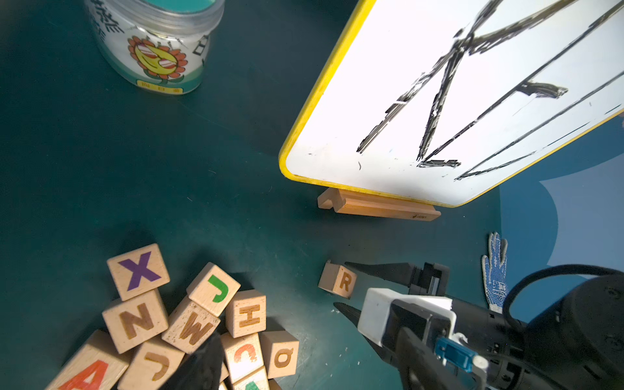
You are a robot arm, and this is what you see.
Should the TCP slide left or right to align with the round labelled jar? left
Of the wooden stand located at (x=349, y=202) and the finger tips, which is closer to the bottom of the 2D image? the finger tips
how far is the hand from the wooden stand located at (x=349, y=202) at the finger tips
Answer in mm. 148
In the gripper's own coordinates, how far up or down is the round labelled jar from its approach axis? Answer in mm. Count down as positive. -117
